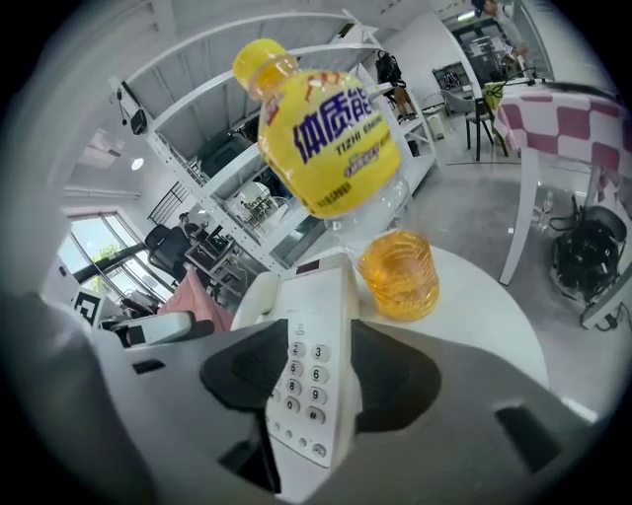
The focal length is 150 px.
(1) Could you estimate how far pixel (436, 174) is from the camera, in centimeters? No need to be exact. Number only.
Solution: 129
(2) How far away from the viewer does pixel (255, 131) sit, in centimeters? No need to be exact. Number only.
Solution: 117
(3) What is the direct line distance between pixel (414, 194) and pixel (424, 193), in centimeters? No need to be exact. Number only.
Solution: 10
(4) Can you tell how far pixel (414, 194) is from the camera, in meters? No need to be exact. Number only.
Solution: 1.31
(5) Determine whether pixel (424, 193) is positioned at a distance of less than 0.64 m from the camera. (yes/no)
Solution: no
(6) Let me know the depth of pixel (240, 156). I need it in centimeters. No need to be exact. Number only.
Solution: 54
